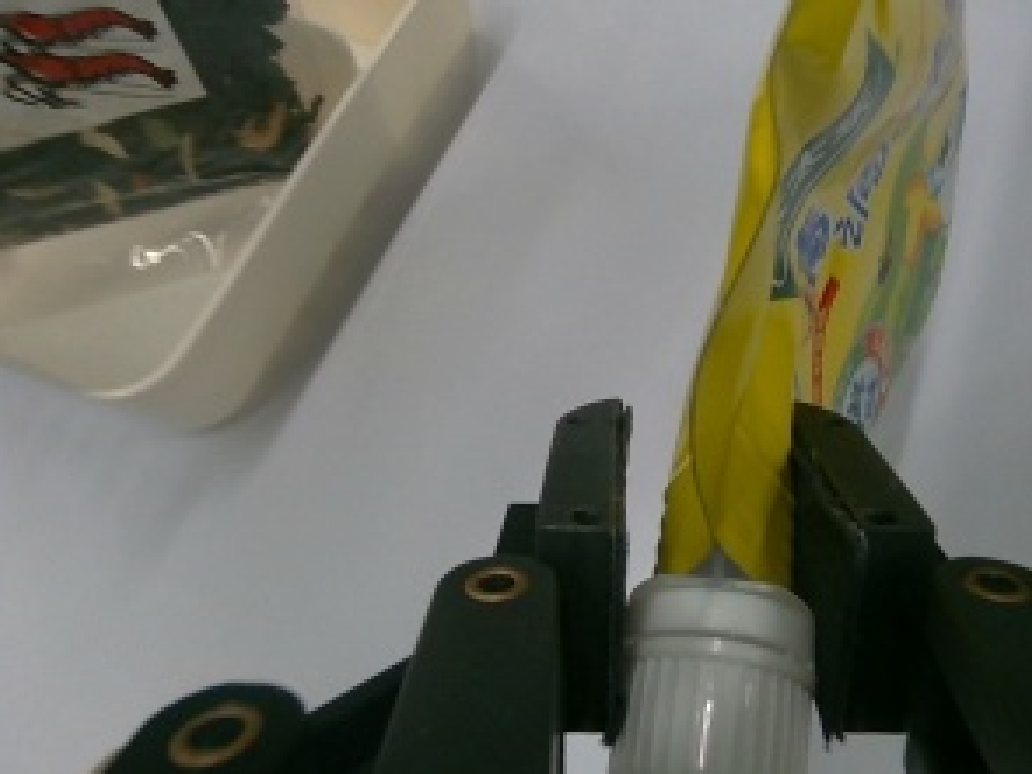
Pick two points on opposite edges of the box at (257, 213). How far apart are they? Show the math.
Real span ≈ 20.9 cm
Edge pixels: (27, 370), (473, 68)
Span in pixels = √((473 - 27)² + (370 - 68)²) = 539 px
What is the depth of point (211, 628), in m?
0.24
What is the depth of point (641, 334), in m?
0.27
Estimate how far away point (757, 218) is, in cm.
9.3
